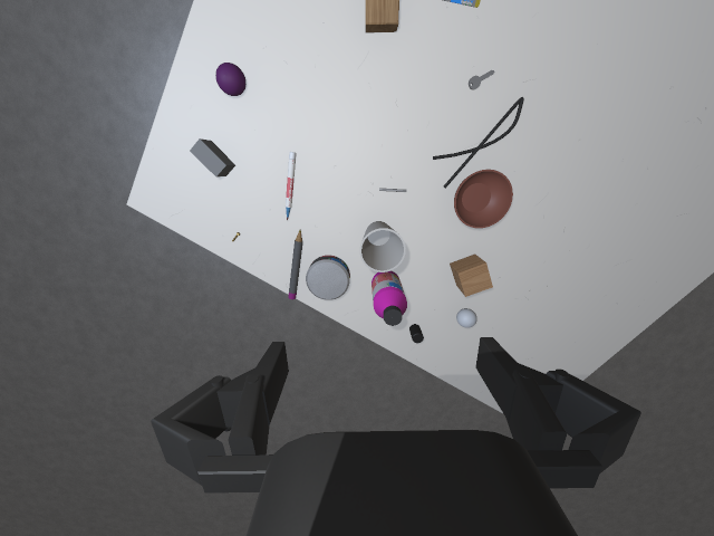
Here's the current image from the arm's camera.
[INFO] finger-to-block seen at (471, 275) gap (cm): 40
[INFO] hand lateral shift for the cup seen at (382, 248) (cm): right 3
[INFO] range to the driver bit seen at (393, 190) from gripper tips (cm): 39
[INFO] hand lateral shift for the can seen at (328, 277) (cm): left 7
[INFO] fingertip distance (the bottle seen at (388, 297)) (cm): 31
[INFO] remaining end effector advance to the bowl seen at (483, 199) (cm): 39
